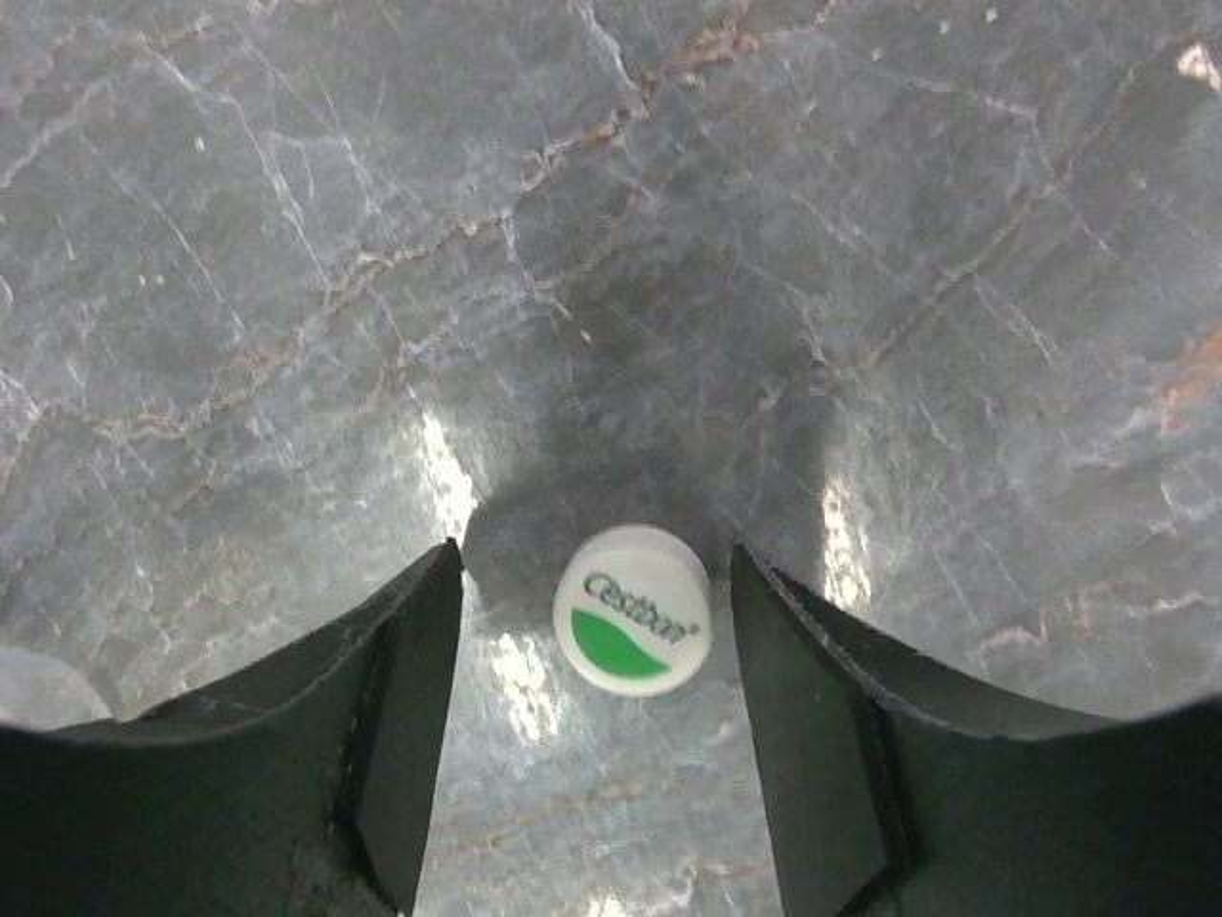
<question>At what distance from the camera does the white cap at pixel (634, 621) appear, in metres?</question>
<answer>about 0.145 m</answer>
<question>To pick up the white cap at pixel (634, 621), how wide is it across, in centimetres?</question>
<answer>about 3.1 cm</answer>
